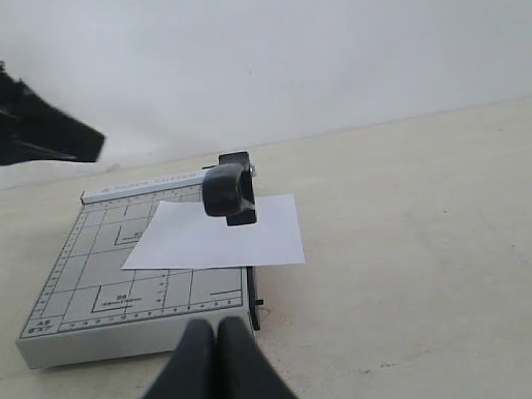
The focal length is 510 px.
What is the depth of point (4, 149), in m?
0.36
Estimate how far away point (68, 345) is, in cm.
38.6
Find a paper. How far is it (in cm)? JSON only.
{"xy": [183, 239], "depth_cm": 45.5}
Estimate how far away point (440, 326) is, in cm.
36.1
